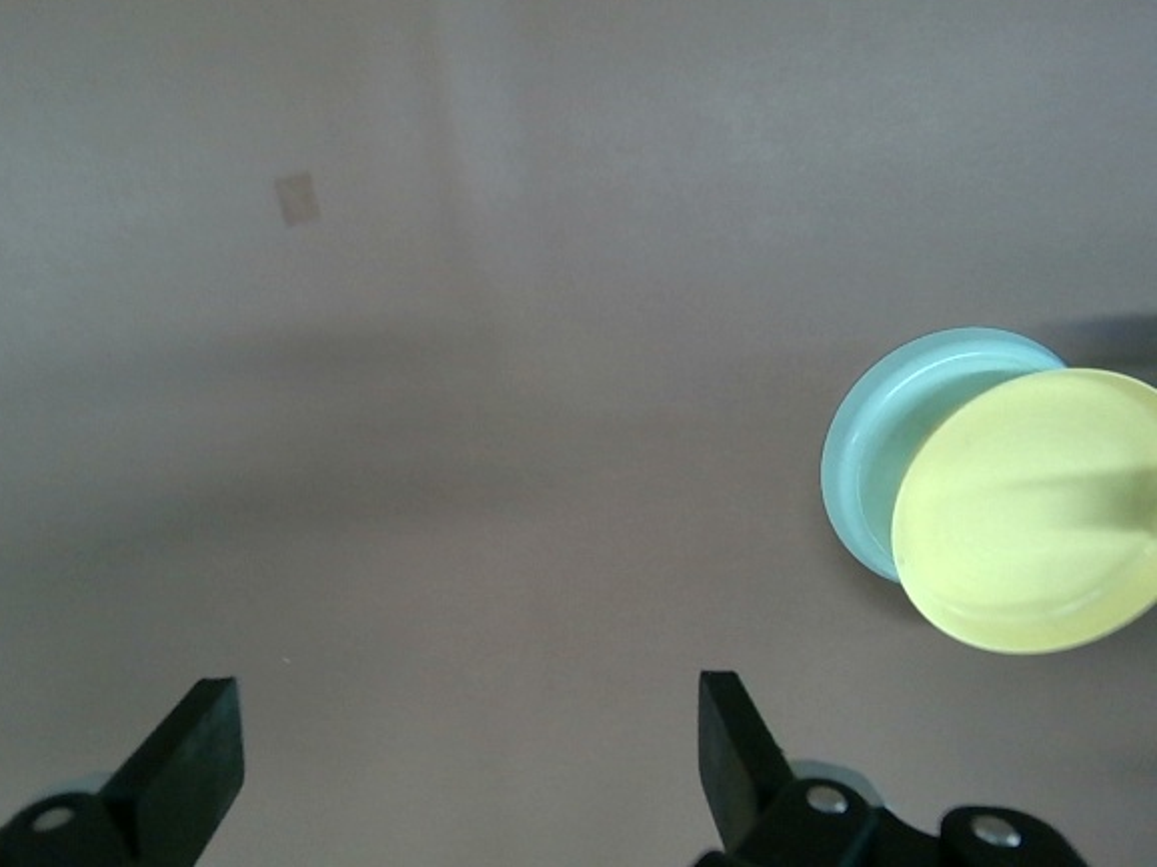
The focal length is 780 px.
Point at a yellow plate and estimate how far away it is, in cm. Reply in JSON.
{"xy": [1025, 507], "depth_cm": 44.5}
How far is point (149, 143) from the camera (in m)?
0.476
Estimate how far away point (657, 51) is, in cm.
46.0
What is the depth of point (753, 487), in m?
0.515
